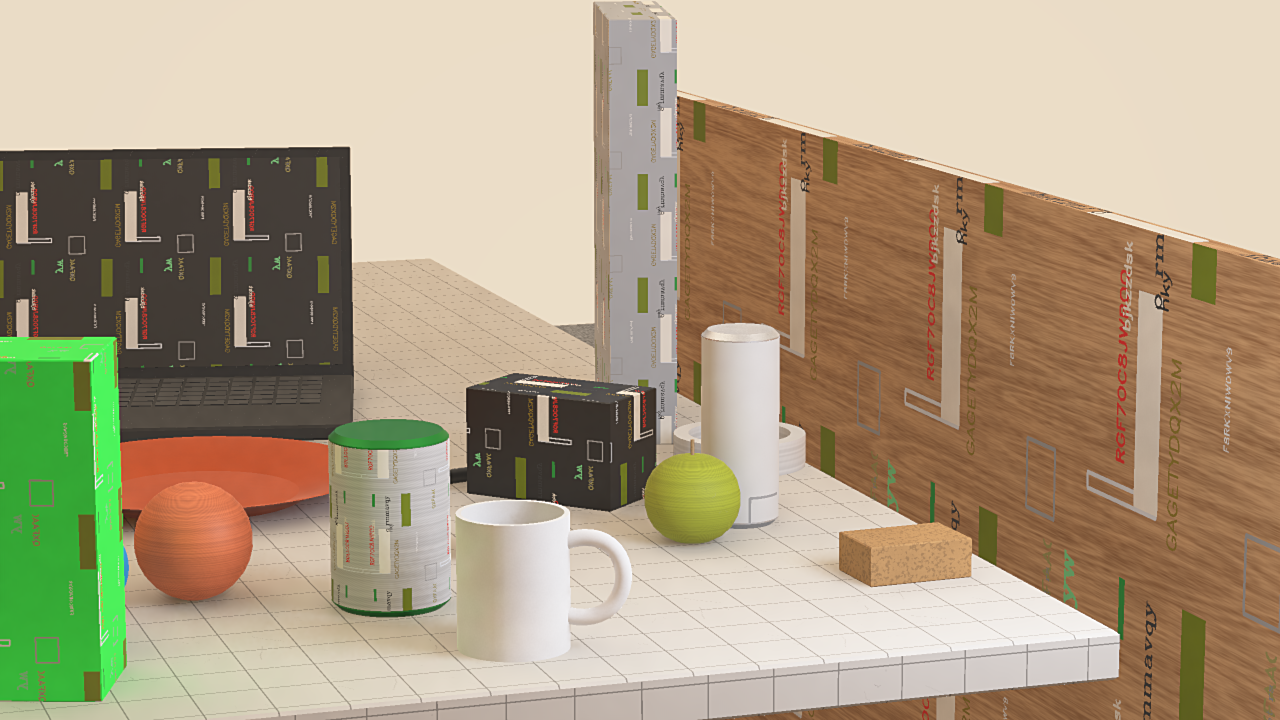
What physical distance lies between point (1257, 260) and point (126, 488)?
0.814m

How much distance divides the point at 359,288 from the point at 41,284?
57.4 cm

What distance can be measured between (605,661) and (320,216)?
2.987ft

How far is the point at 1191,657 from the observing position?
2369 mm

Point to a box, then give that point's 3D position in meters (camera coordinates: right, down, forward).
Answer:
(905, 554), at (0.168, 0.123, 2.034)

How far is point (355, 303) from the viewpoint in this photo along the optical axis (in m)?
3.107

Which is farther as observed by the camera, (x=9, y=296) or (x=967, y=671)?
(x=9, y=296)

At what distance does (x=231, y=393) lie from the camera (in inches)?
102.15

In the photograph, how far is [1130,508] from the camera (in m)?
2.448

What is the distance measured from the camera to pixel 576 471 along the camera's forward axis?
224.4 cm

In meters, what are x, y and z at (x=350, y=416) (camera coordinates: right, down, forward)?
(-0.226, 0.044, 2.510)

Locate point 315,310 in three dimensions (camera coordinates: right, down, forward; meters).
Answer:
(-0.270, -0.041, 2.681)

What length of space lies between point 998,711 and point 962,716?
7.6 cm

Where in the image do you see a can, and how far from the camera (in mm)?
(389, 517), 1945 mm

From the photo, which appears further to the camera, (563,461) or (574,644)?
(563,461)

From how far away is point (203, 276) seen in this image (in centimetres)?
267.7

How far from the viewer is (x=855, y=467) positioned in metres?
2.968

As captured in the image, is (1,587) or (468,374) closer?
(1,587)

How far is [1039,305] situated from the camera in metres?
2.577
